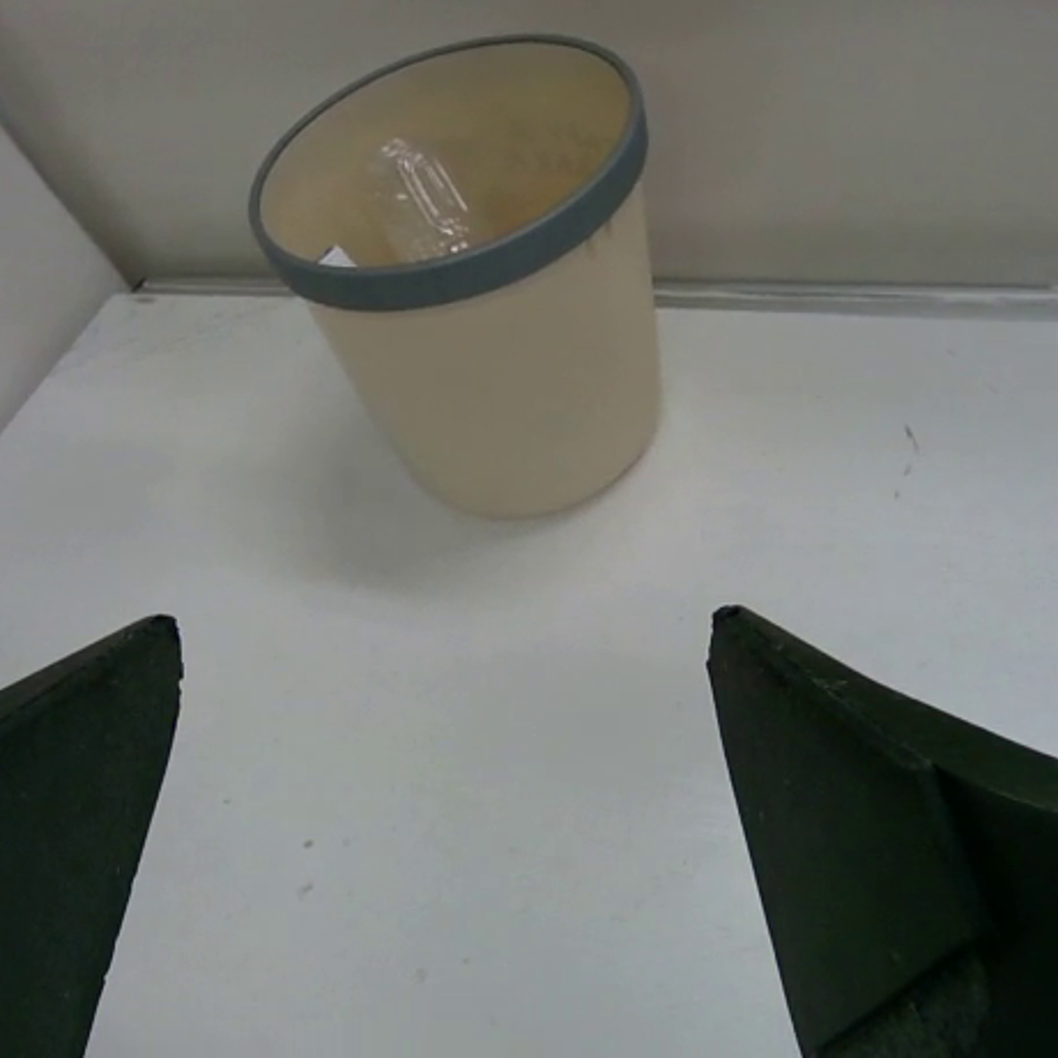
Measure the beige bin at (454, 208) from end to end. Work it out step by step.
True size ≈ 30.9 cm
Edge pixels: (441, 48), (467, 510)
Apparent size = √((467 − 441)² + (510 − 48)²) = 463 px
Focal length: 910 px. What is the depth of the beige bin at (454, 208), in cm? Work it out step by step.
Distance from the camera = focal length × true size / apparent size = 910 × 30.9 / 463 = 60.7 cm
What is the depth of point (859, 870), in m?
0.091
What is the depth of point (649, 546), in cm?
61.6
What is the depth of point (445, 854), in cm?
52.6
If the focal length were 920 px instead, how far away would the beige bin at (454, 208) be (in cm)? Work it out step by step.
Distance from the camera = focal length × true size / apparent size = 920 × 30.9 / 463 = 61.4 cm
